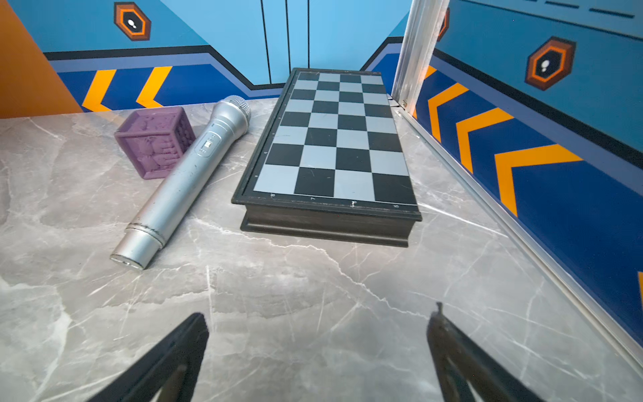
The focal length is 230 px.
Q: need to line up on the black-and-grey folding chessboard seen at 330,139, how much each way
A: Translate 1.5 cm to the right and 2.8 cm up.
Q: need to line up on the purple embossed cube seen at 154,141, how much each way
A: Translate 17.1 cm to the left and 3.1 cm up.
Q: need to line up on the silver microphone seen at 185,175, how much each way
A: Translate 13.1 cm to the left and 0.7 cm up.
Q: Tell me whether the jaws would still fall short of the silver microphone seen at 185,175 once pushed 20 cm along their axis.
A: no
